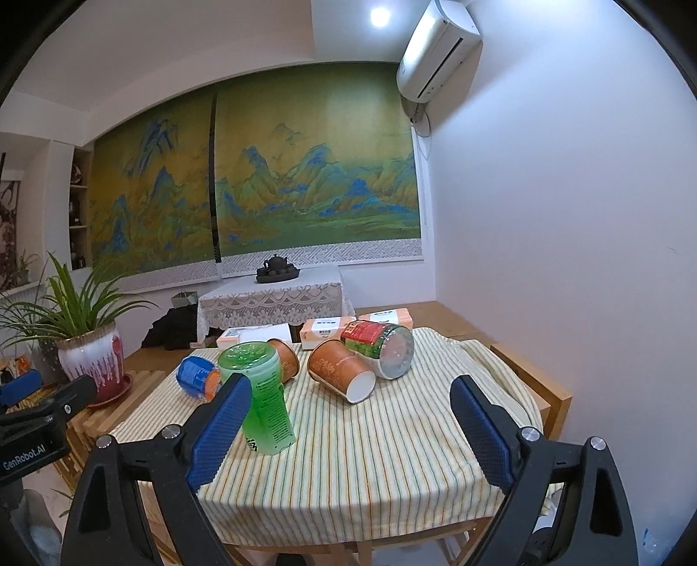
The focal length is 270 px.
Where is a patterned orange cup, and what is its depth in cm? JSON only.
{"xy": [335, 366], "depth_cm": 35.1}
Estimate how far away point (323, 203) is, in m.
1.745
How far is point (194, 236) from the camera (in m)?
1.702
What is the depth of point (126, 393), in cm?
38.8
